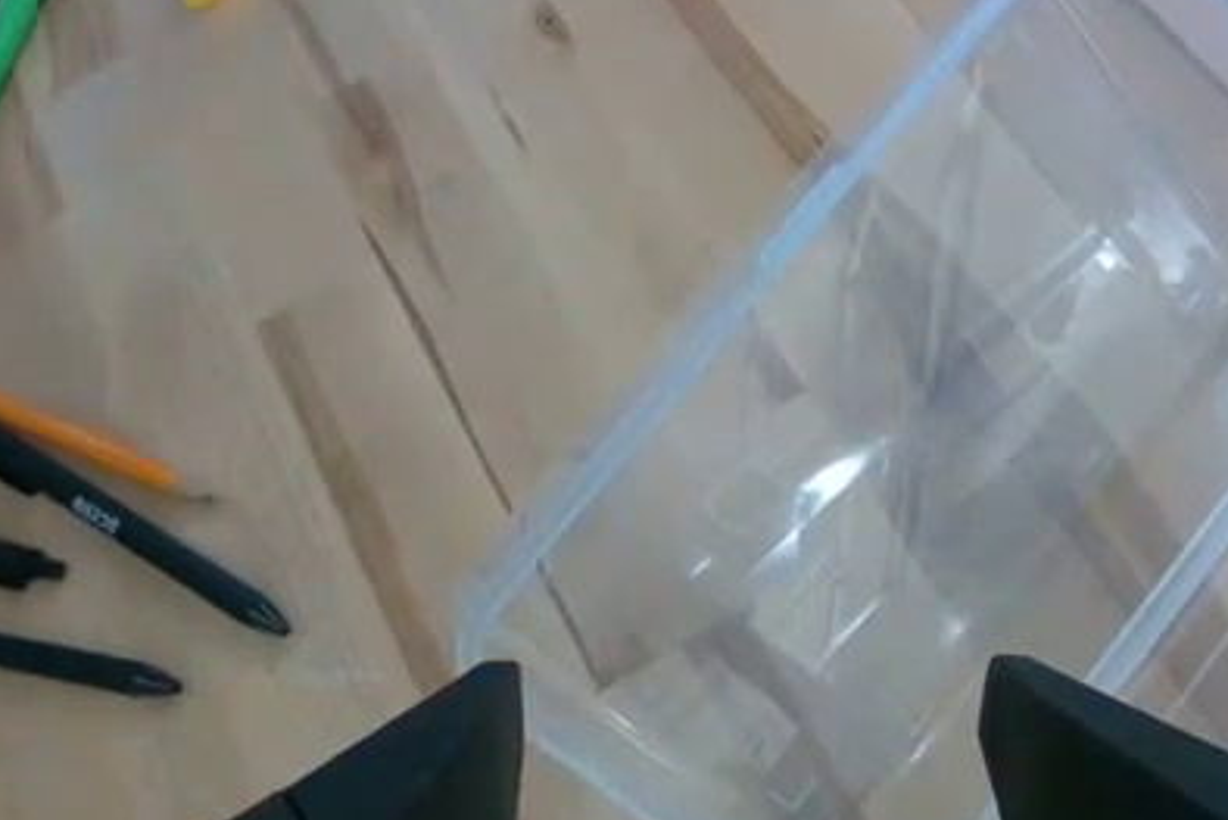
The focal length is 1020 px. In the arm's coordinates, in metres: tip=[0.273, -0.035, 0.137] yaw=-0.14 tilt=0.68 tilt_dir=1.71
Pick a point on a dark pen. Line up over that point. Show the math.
Dark pen: at (4, 453)
Going straight down, the gripper lands at: (859, 791)
Offset right in the picture ≈ -0.256 m
Offset up in the picture ≈ 0.103 m
Picture right, in the arm's axes = (cos(yaw), sin(yaw)) = (cos(-0.14), sin(-0.14)) = (0.990, -0.140)
Picture up, in the arm's axes = (-sin(yaw), cos(yaw)) = (0.140, 0.990)
Move = offset right · picture right + offset up · picture up = -0.256 · (0.990, -0.140) + 0.103 · (0.140, 0.990) = (-0.239, 0.138) m
Goal = tip + move = (0.273, -0.035) + (-0.239, 0.138) = (0.034, 0.103) m
Length of the move = √((-0.239)² + 0.138²) = 0.276 m
Lined up to begin with (within 0.02 m)? 0.276 ≥ 0.02, so no
